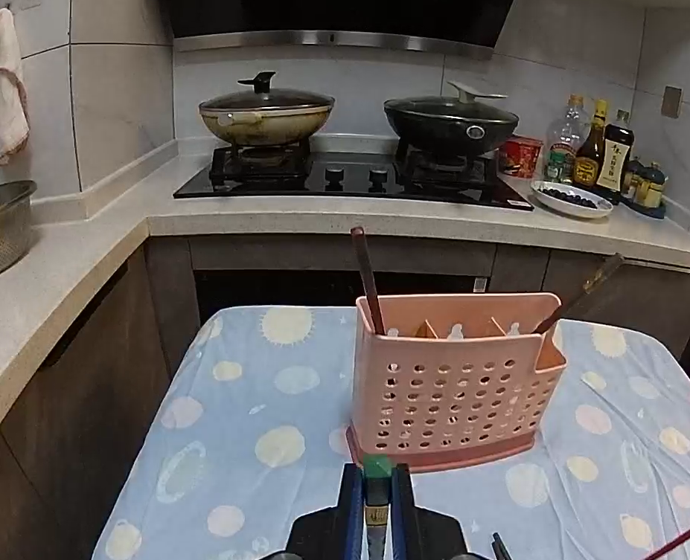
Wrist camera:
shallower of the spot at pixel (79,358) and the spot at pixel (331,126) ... The spot at pixel (79,358)
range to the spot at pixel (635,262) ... 865 mm
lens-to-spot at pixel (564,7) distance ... 1123 mm
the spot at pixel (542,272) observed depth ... 885 mm
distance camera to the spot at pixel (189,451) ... 384 mm
